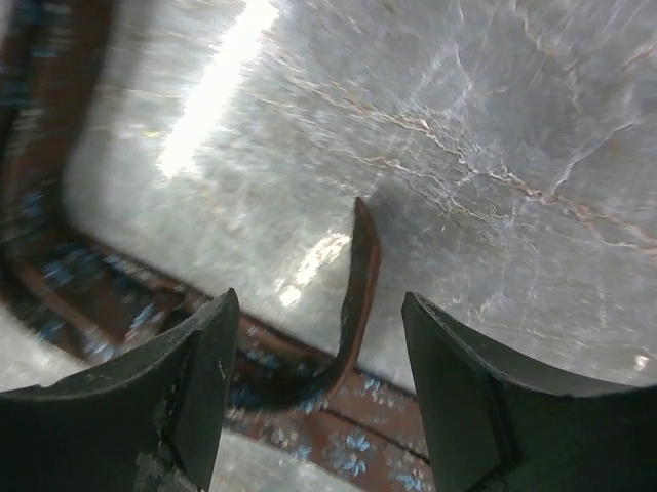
Q1. Could you estimate how far pixel column 122, row 148 is from the camera (centimeters)?
A1. 19.2 cm

Q2. Not the pixel distance, the real one: how far is pixel column 105, row 396 from pixel column 397, row 78 (centimeters)?
A2. 14.8 cm

Q3. Pixel column 594, row 332 vs pixel column 105, row 396, which is nearer the lens?
A3. pixel column 105, row 396

